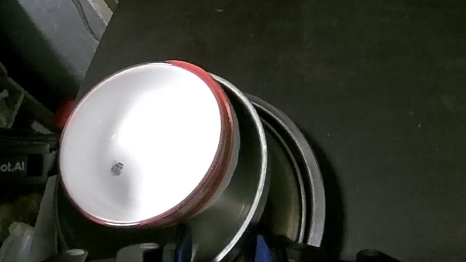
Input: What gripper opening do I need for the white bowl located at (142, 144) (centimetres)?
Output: around 7.6 cm
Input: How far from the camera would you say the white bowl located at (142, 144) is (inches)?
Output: around 5.8 in
